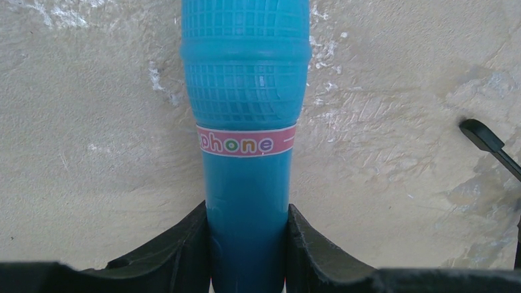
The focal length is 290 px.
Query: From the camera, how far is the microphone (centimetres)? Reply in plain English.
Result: 8.4cm, roughly.
